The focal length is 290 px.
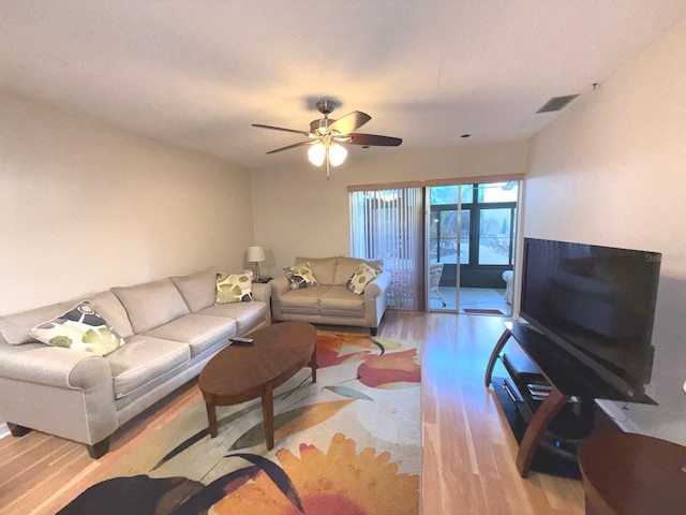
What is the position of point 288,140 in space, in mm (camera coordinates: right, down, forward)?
(-650, -1410, 3467)

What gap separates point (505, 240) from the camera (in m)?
5.52

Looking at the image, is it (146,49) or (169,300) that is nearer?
(146,49)

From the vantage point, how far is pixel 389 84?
2145 millimetres

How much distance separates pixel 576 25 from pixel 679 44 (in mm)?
558

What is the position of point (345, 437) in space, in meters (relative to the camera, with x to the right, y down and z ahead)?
(0.02, 1.21, 1.95)

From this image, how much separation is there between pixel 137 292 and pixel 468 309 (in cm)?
446

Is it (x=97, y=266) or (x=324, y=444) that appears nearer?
(x=324, y=444)

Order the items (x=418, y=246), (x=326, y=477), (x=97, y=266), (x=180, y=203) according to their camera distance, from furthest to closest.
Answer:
1. (x=418, y=246)
2. (x=180, y=203)
3. (x=97, y=266)
4. (x=326, y=477)

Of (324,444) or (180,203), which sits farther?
(180,203)

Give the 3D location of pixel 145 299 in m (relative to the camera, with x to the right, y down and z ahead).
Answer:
(-1.93, 0.41, 2.81)

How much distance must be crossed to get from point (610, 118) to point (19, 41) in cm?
374

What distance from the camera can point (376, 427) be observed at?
2.03 metres

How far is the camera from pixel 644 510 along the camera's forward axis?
88 cm

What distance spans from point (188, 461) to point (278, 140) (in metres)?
3.15

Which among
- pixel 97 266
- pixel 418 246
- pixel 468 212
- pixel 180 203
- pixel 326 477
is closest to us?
pixel 326 477

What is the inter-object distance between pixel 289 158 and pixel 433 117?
2347mm

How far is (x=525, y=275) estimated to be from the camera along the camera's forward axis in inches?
95.4

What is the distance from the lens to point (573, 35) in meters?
1.61

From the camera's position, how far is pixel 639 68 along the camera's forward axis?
180cm

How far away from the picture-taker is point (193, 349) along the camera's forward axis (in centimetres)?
248

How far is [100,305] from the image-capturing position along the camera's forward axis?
2479 millimetres

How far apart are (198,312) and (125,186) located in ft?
4.98
